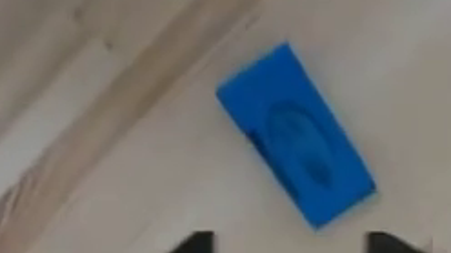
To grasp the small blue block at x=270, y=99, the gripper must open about 2 centimetres.
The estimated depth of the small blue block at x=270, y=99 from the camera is 13 centimetres.
